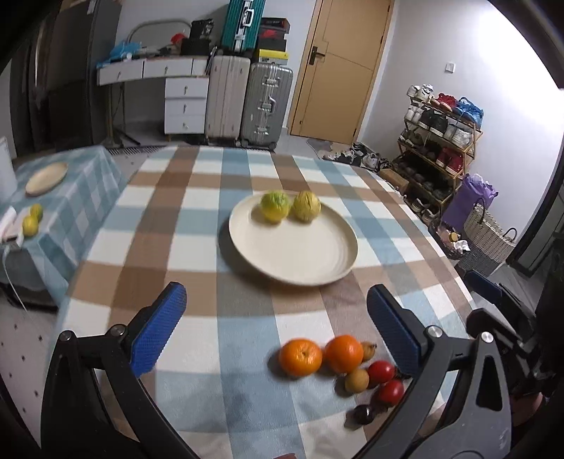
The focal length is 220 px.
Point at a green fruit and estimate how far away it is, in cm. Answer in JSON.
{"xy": [275, 203], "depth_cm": 38.0}
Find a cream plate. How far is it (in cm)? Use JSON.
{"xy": [294, 252], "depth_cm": 36.2}
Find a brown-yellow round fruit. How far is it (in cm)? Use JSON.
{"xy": [357, 380], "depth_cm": 18.7}
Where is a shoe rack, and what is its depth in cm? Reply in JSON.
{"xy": [455, 179], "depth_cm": 131.7}
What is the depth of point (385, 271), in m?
0.372
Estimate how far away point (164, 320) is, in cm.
7.9
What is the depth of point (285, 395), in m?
0.185
